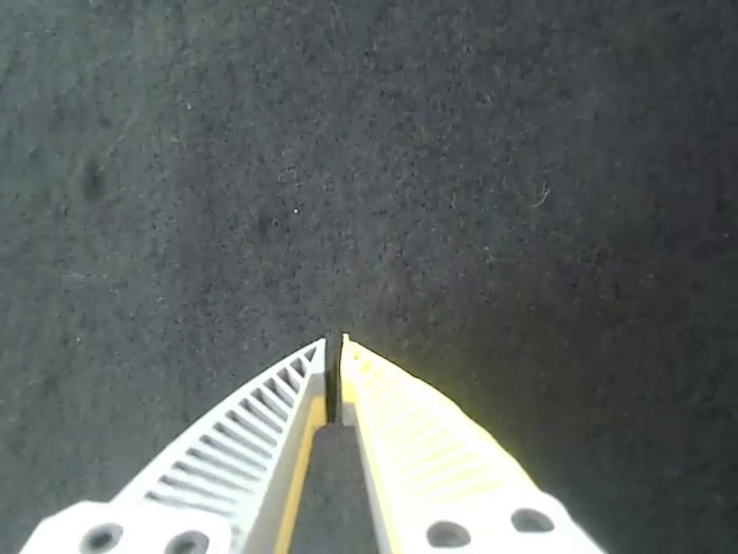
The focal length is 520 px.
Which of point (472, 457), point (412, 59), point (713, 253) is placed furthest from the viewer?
point (412, 59)

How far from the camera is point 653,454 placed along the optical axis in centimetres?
12.7

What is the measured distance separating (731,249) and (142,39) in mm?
179

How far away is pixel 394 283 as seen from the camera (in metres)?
0.14

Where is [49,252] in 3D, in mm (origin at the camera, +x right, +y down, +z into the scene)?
(-96, -5, 165)

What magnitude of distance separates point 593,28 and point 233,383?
139 millimetres

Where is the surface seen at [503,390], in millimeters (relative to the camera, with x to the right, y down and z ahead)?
(38, 31, 135)

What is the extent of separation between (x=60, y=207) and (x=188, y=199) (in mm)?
44

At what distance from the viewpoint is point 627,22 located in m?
0.14

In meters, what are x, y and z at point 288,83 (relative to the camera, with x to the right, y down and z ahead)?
(-0.020, -0.055, 0.157)

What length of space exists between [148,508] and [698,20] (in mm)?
169

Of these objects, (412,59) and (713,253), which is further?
(412,59)

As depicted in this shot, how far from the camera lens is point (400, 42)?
0.15m

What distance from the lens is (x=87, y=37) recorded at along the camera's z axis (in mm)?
173

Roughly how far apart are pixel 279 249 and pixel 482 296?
0.191 feet

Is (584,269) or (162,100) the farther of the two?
(162,100)

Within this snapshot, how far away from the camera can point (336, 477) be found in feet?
0.46

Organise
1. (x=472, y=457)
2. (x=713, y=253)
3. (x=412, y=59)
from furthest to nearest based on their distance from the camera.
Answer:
(x=412, y=59), (x=713, y=253), (x=472, y=457)

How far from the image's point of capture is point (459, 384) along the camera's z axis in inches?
5.38

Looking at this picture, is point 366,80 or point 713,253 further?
point 366,80

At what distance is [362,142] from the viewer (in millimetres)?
150

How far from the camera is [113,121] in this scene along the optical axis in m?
0.17

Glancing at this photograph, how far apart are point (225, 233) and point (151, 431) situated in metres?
0.06
